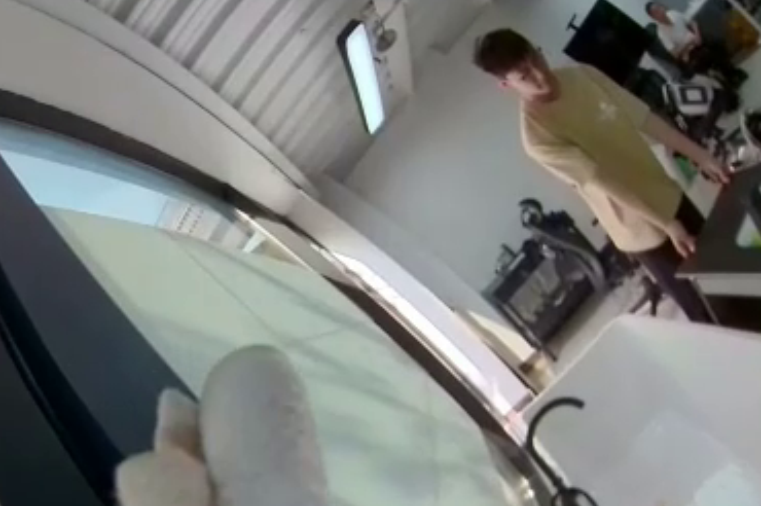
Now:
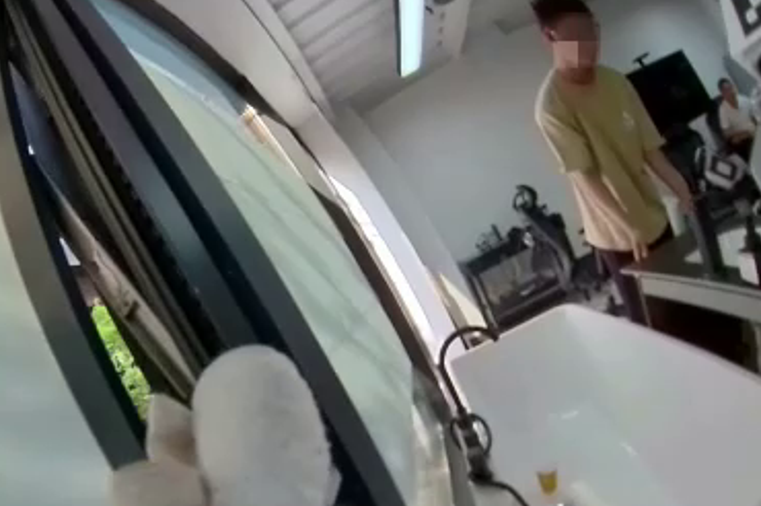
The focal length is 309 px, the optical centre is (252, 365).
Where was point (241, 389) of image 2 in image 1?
moved
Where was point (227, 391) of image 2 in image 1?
moved
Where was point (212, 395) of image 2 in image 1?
moved
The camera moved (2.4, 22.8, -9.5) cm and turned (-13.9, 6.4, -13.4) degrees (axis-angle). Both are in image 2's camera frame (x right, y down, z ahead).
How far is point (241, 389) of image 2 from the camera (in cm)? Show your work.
In image 1: it moved, so can't triangulate
Depth ≈ 9.0 cm
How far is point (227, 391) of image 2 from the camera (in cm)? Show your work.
In image 1: it moved, so can't triangulate
Depth ≈ 9.1 cm
